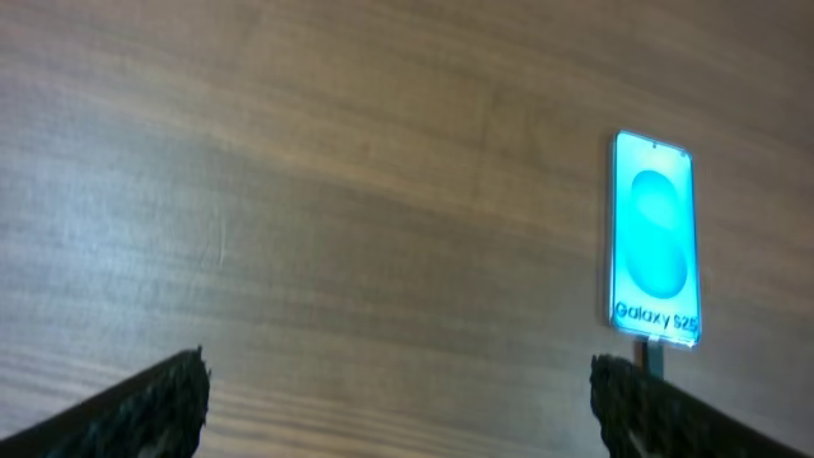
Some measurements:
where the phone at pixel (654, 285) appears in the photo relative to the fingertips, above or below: above
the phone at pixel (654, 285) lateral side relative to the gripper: right
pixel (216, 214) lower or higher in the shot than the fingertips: higher
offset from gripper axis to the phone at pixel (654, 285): right: 16.8 cm; down: 8.4 cm
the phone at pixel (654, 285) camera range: 27.9 cm
